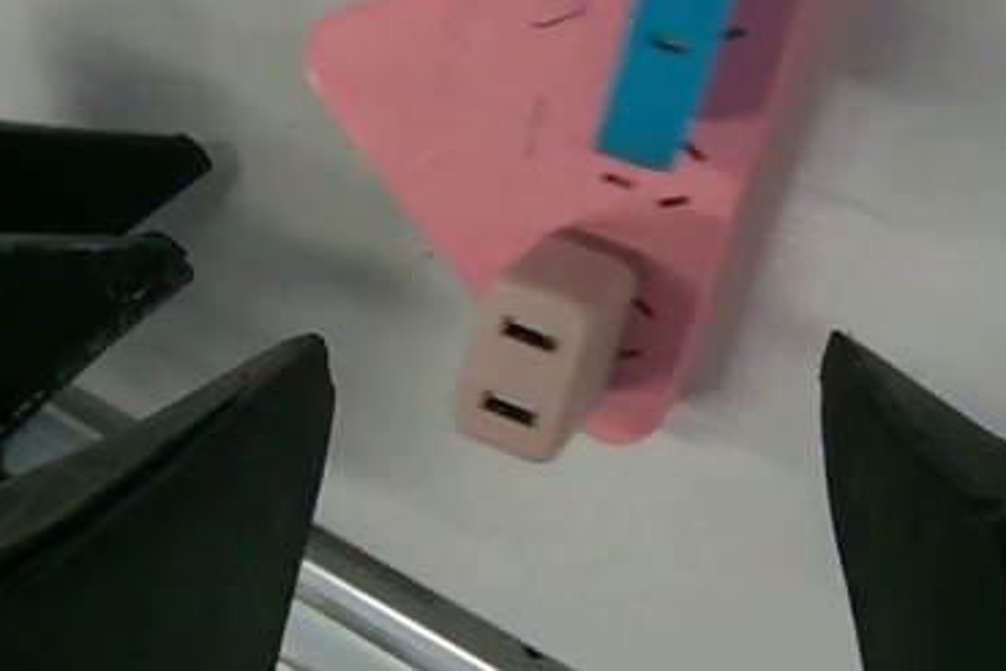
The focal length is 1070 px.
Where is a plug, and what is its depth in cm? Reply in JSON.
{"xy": [546, 331], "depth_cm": 22.6}
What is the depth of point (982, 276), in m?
0.26
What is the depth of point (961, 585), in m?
0.09
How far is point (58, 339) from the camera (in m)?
0.25
